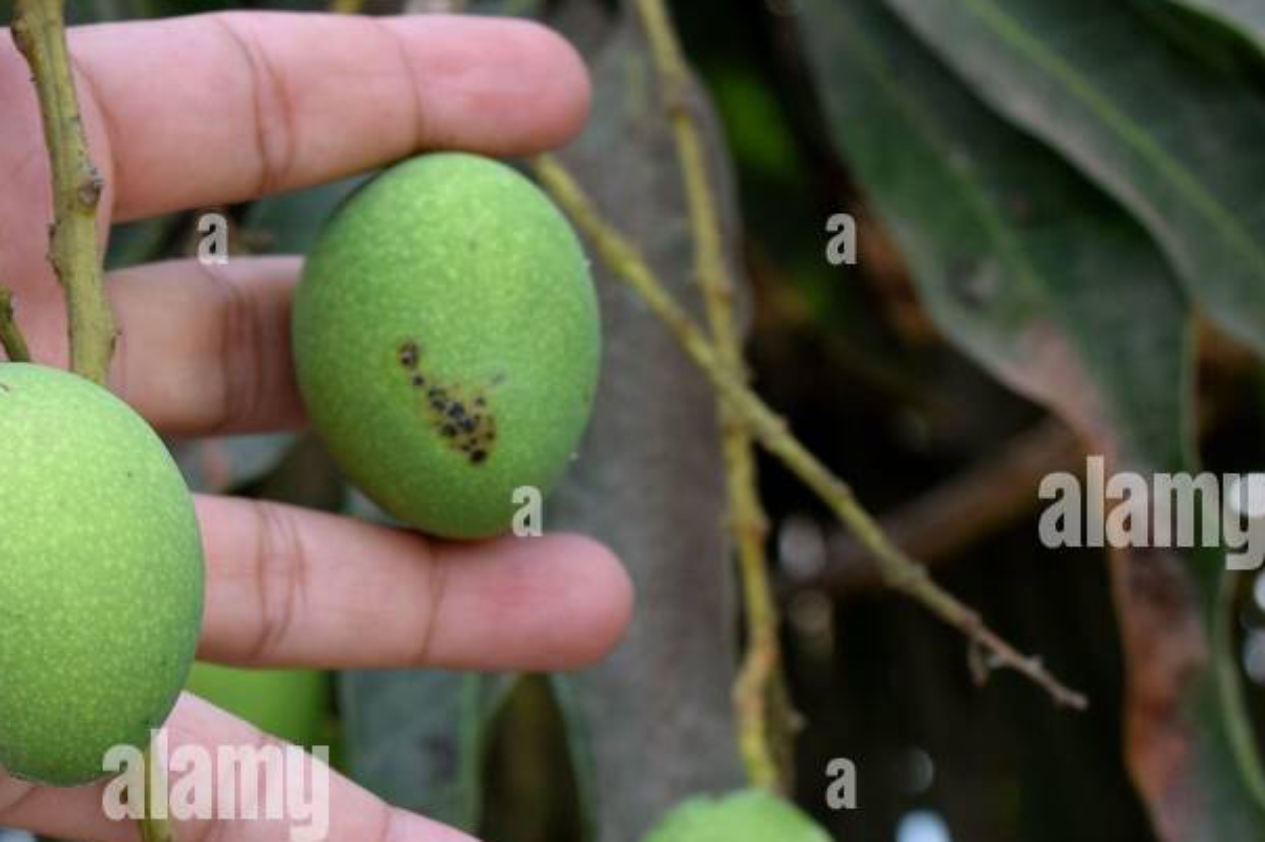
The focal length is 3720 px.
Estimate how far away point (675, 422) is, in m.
0.448
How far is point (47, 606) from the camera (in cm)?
31.4
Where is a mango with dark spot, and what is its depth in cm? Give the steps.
Location: (449, 342)
Edges: (440, 156), (459, 535)
Span in pixels = √((459 - 440)² + (535 - 156)²) = 379 px
Real span ≈ 3.9 cm
Distance = focal length · real span / span in pixels = 3720 · 3.9 / 379 = 38.3 cm
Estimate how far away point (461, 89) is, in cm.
40.8
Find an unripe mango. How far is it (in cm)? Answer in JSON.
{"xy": [24, 564], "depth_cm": 31.2}
